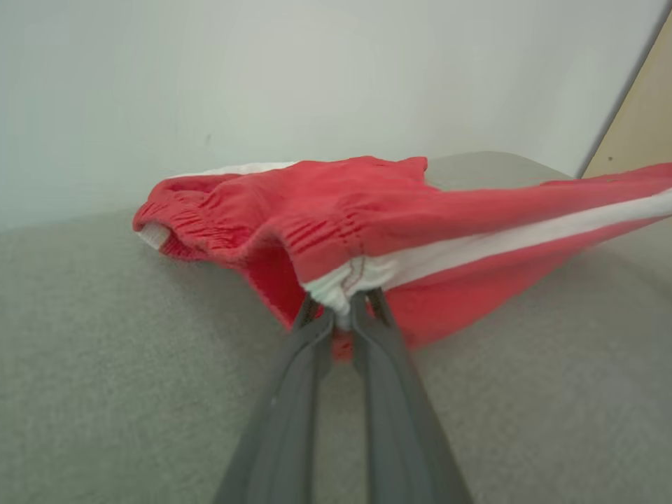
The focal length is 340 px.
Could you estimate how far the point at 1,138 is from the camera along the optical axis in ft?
1.021

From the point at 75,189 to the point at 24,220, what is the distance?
0.060m

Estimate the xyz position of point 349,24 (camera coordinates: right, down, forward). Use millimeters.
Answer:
(18, -298, 451)

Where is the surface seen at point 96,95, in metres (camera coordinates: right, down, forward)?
(-0.239, -0.156, 0.339)

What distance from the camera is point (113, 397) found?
0.149 metres

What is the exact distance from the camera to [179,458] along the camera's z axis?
13.2 centimetres

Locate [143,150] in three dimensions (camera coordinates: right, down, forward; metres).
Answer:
(-0.217, -0.114, 0.387)

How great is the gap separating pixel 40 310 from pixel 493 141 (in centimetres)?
81.8

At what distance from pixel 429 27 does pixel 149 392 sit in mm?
595

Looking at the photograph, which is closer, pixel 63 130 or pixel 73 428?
pixel 73 428

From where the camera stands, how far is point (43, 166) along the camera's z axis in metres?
0.341

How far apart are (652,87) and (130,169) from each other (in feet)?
3.872

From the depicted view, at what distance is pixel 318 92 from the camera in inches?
18.60

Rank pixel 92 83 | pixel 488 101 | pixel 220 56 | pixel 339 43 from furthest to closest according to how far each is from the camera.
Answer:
pixel 488 101 → pixel 339 43 → pixel 220 56 → pixel 92 83

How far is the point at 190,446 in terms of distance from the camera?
0.447 feet

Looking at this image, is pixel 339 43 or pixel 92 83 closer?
pixel 92 83

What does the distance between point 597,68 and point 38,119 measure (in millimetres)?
1127

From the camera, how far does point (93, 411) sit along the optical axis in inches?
5.59

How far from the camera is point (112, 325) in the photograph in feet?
0.602

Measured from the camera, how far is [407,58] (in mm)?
527

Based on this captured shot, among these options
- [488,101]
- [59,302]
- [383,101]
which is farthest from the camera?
[488,101]

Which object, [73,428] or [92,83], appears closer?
[73,428]

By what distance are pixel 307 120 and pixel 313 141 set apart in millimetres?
32
